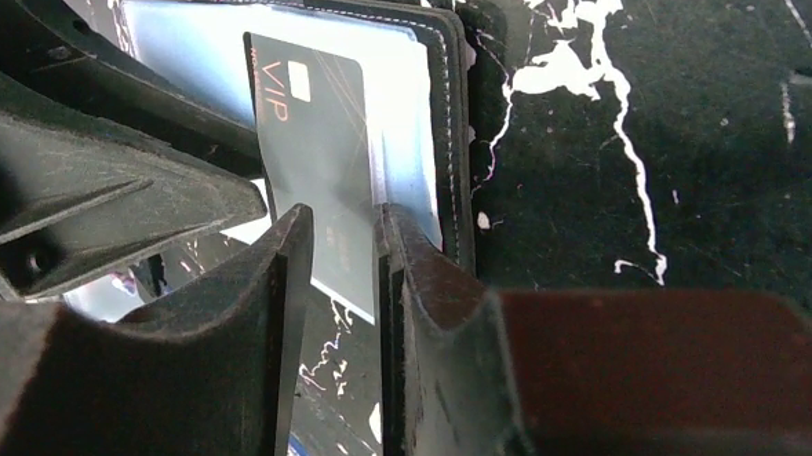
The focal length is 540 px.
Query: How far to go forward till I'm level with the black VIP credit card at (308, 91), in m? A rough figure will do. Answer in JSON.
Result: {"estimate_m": 0.03}
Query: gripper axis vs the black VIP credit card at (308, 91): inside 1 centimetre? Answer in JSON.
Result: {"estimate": false}
